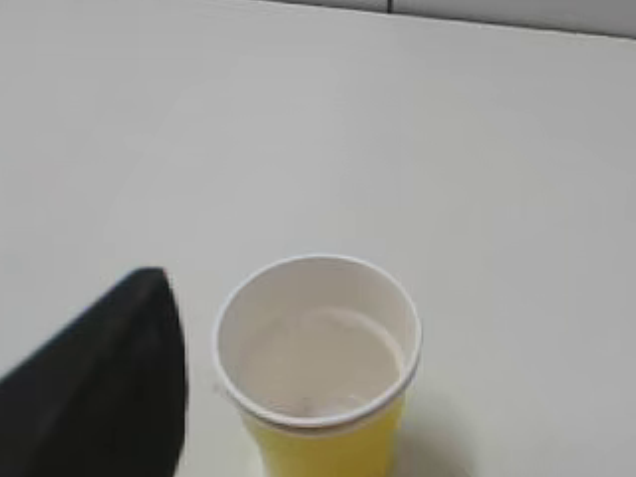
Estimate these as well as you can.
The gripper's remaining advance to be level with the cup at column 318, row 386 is 0.214 m.
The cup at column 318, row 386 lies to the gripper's left.
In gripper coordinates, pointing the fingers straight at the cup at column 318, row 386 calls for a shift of 0.046 m left and 0.175 m down.
